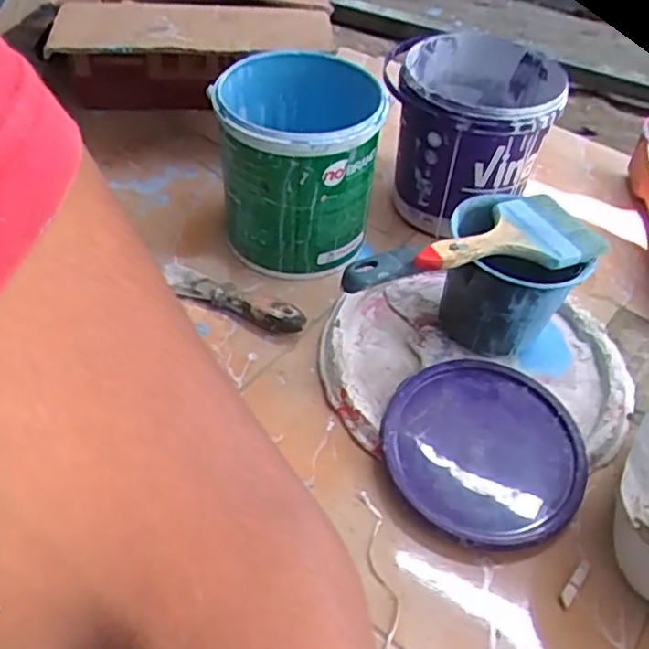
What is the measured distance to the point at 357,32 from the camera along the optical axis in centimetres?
133.0

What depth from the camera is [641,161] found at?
91.1 centimetres

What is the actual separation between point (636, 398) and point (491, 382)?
6.48 inches

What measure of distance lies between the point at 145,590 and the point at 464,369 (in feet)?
1.819

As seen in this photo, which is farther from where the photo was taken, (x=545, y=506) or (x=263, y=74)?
(x=263, y=74)

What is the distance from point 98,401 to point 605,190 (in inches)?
37.43

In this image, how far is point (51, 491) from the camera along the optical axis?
118 millimetres

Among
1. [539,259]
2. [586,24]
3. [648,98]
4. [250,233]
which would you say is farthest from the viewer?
[586,24]

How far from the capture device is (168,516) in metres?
0.133

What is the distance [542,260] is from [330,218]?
0.765 feet

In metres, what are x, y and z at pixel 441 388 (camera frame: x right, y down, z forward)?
(0.114, 0.062, 0.642)

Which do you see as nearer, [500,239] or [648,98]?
[500,239]

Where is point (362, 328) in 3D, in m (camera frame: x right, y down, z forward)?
(0.041, 0.004, 0.722)

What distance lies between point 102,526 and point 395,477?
487 mm

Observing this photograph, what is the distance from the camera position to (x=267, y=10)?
90.8 cm

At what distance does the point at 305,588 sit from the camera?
14.7 centimetres

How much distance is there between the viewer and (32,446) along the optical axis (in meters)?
0.117

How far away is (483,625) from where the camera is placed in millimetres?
528

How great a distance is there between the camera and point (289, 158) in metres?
0.663

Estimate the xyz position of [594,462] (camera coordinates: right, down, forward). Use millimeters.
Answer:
(251, 129, 616)

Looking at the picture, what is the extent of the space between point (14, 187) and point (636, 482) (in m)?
0.486

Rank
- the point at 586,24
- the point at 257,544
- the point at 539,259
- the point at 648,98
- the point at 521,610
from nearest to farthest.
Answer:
the point at 257,544 → the point at 521,610 → the point at 539,259 → the point at 648,98 → the point at 586,24
